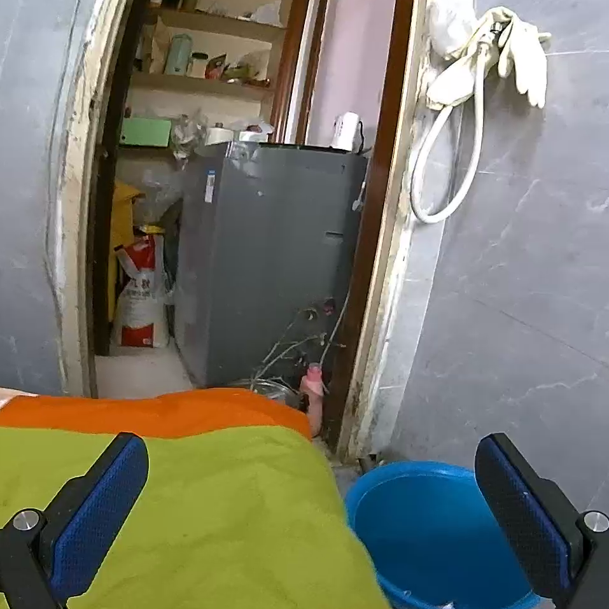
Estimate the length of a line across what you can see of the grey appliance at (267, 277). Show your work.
Physical size ≈ 68.2 cm
Opposite edges: (262, 362), (276, 144)
Size in pixels = sqrt((276 - 262)^2 + (362 - 144)^2) = 218 px
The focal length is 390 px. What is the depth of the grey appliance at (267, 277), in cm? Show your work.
Distance = focal length * physical size / size in pixels = 390 * 68.2 / 218 = 122.0 cm
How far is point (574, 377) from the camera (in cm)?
59.1
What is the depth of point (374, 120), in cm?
119.4
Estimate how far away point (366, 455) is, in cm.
110.2
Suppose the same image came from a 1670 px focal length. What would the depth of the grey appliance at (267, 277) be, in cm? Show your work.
Distance = focal length * physical size / size in pixels = 1670 * 68.2 / 218 = 522.4 cm
